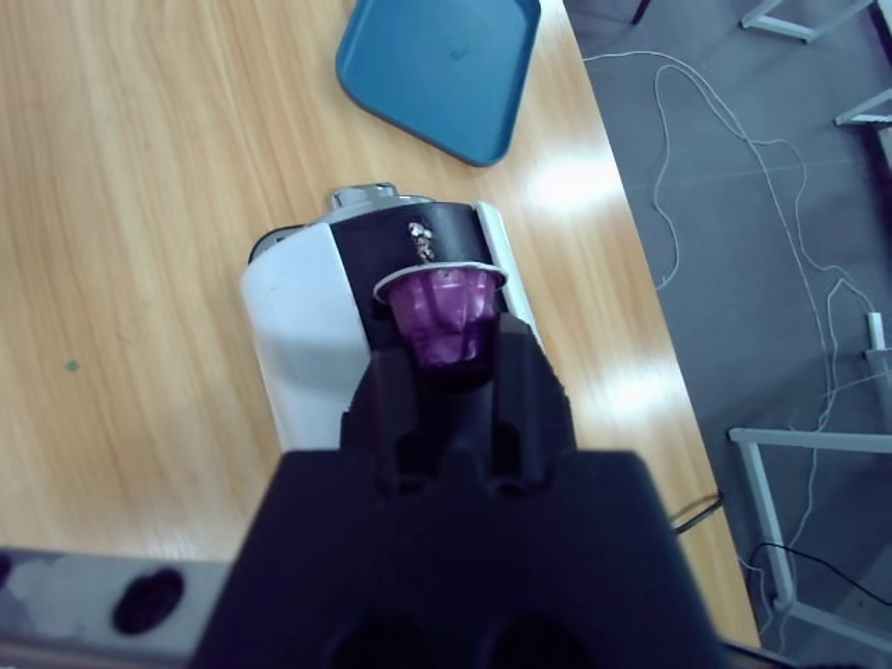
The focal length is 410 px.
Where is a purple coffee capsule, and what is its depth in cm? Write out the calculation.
Location: (441, 303)
Endpoints: (439, 264), (439, 371)
Apparent size = 371 - 264 = 107 px
Actual size ≈ 2.8 cm
Distance from the camera = focal length × actual size / apparent size = 410 × 2.8 / 107 = 10.7 cm
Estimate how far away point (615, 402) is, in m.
0.434
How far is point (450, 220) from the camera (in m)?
0.128
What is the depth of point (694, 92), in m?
1.807
